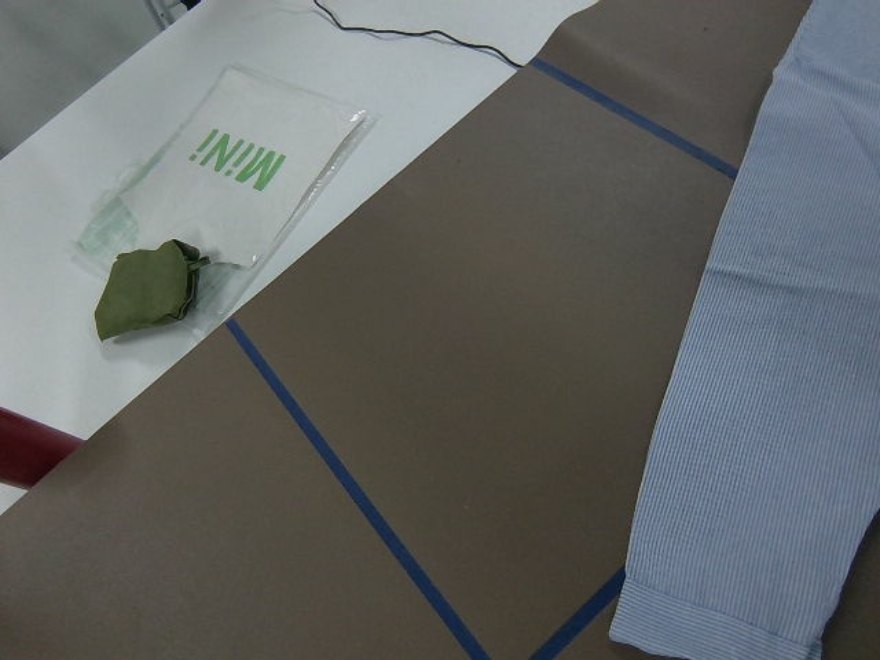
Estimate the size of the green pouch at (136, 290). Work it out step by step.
True size ~ 12.3 cm
Edge pixels: (99, 301), (200, 273)
Size in pixels = sqrt((200 - 99)**2 + (301 - 273)**2) = 105 px
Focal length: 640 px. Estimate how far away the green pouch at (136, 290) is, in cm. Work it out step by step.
Distance from the camera = focal length * true size / size in pixels = 640 * 12.3 / 105 = 75.0 cm
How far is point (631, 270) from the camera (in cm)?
51.5
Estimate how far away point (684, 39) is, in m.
0.608
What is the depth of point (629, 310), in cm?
50.0
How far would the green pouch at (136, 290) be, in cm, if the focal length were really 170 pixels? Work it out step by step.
Distance from the camera = focal length * true size / size in pixels = 170 * 12.3 / 105 = 19.9 cm
